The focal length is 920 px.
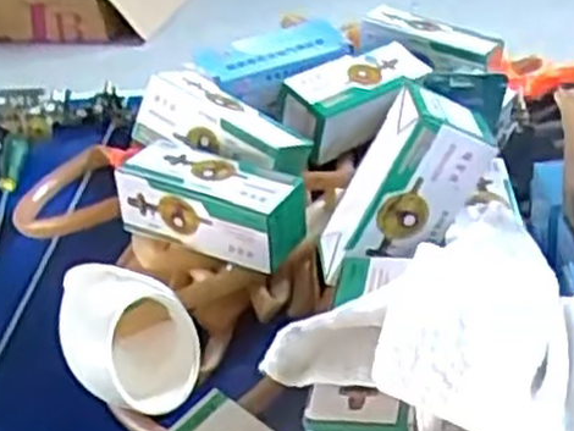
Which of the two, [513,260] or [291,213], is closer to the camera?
[513,260]

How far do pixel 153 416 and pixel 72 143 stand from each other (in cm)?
58.4

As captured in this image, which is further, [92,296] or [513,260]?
[92,296]

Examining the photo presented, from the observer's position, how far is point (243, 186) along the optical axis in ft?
3.07

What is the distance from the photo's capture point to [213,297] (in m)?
0.96

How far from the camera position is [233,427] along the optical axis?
765mm

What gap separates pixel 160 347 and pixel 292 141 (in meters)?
0.27

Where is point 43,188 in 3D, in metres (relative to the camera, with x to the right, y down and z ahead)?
(-0.300, -0.031, 1.221)

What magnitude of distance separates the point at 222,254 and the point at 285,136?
0.490 ft

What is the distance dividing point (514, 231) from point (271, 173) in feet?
0.97

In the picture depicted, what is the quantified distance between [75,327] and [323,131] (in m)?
0.38

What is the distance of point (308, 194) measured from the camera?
1.06 m

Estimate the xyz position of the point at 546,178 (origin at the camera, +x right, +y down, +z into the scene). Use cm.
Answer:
(26.0, -3.8, 90.6)

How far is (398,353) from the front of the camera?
598mm

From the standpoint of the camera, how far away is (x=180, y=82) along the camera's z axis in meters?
1.06

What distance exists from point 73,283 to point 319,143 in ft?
1.15

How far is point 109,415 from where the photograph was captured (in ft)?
2.92

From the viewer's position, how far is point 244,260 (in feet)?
3.15

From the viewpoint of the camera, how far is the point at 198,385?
35.56 inches

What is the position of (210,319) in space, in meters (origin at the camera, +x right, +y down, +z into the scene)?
(-0.077, 0.107, 0.959)

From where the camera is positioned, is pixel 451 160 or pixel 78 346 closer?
pixel 451 160
